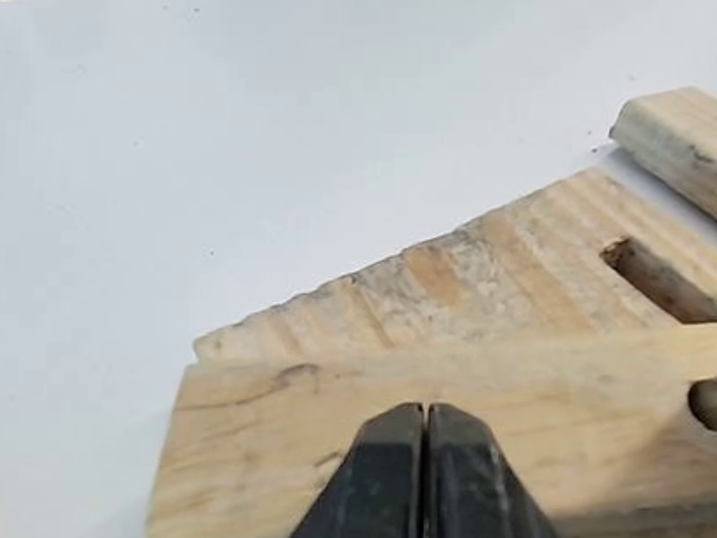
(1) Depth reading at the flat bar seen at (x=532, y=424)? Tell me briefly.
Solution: 9.6 centimeters.
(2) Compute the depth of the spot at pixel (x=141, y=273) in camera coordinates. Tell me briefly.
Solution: Depth: 18.3 centimeters.
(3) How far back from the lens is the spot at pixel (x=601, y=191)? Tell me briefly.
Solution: 16.8 centimeters or so.
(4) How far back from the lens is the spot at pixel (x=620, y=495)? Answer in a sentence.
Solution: I'd say 8.4 centimeters.
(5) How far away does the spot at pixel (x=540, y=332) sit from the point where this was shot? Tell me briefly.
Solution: 12.7 centimeters or so.
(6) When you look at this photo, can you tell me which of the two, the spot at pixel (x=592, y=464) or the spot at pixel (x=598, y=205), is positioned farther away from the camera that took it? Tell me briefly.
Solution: Farther: the spot at pixel (x=598, y=205)
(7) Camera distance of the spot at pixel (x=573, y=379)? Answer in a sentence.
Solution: It's 10.3 centimeters away.
